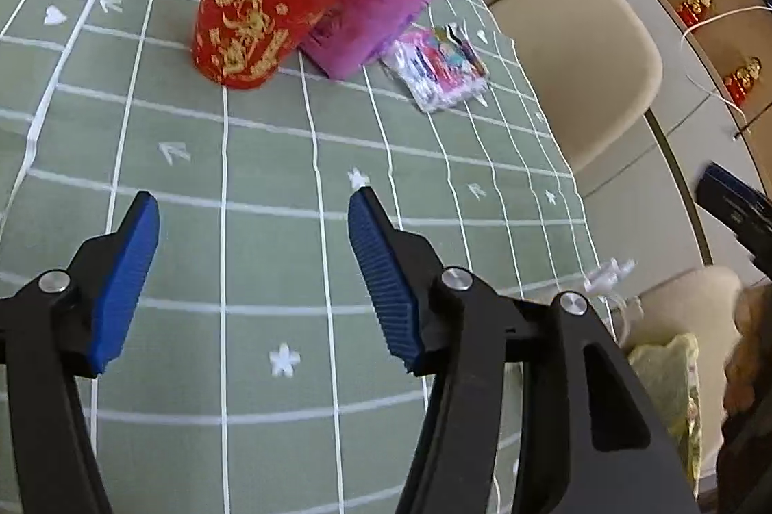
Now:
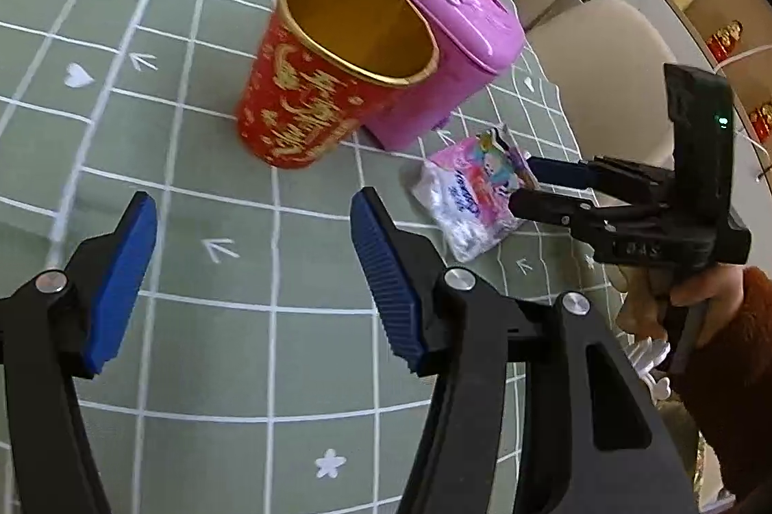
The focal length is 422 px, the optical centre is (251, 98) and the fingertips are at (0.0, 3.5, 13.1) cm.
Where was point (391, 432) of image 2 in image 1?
[345, 339]
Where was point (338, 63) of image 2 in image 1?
out of view
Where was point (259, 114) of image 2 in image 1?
[207, 35]
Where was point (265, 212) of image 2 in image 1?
[217, 124]
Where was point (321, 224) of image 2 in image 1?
[269, 137]
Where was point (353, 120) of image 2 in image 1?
[284, 31]
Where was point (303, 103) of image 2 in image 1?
[240, 16]
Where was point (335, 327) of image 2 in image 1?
[284, 226]
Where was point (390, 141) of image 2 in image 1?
[332, 67]
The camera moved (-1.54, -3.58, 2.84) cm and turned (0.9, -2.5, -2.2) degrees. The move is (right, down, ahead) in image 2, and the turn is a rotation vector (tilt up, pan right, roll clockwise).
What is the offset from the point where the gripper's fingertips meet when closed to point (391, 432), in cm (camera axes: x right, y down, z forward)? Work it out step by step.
In image 1: (345, 339)
Lens distortion: too large to triangulate
Depth by eye: about 13.3 cm
Right of the camera: about 6.1 cm
Down from the camera: about 14.7 cm
From the fingertips = (right, down, depth) - fingertips = (6.1, 14.7, 13.3) - (0.0, 3.5, 13.1) = (6.1, 11.2, 0.2) cm
Between the fingers? no
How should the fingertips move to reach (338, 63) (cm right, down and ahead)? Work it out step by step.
In image 1: out of view, so can't triangulate
Depth by eye: about 13.6 cm
Right of the camera = (x - centre x) * depth / focal length = (338 - 251) * 13.6 / 422 = 2.8 cm
Down from the camera = (y - centre y) * depth / focal length = (63 - 98) * 13.6 / 422 = -1.1 cm
From the fingertips = (right, down, depth) - fingertips = (2.8, -1.1, 13.6) - (0.0, 3.5, 13.1) = (2.8, -4.6, 0.5) cm
Between the fingers? no
